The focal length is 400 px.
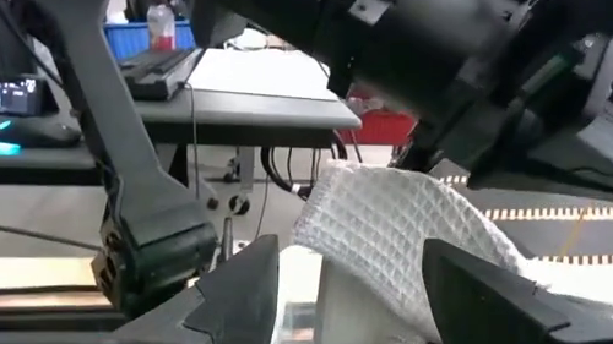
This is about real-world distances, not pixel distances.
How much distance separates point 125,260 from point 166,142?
1.218ft

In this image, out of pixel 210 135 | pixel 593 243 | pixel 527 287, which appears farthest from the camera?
pixel 593 243

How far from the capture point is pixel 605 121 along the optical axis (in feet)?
0.47

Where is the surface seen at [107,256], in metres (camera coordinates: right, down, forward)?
(-0.160, 0.068, 0.319)

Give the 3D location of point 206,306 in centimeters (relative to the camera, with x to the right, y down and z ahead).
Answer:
(-1.7, 2.3, 6.6)

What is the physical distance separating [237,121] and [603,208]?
130.76 inches

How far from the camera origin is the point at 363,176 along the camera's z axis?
0.526 feet

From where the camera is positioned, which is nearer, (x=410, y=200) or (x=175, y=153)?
(x=410, y=200)

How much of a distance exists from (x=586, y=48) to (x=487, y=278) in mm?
102

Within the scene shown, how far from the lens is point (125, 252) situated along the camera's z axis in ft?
1.00

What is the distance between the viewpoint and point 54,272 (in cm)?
45.9

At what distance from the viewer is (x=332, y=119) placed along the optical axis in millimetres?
690

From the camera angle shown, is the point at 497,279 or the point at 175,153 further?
the point at 175,153

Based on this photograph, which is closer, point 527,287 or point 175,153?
point 527,287

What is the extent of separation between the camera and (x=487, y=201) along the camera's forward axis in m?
2.90

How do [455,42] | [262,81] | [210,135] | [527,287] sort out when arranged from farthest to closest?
[262,81] → [210,135] → [455,42] → [527,287]

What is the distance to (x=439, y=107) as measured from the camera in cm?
14.9

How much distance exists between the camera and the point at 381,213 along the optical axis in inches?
6.25

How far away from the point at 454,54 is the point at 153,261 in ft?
0.88

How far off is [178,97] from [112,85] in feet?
1.22

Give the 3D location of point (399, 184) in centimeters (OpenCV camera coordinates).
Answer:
(3.7, 0.5, 15.7)

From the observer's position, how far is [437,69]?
139 mm

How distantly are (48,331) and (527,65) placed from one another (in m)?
0.45
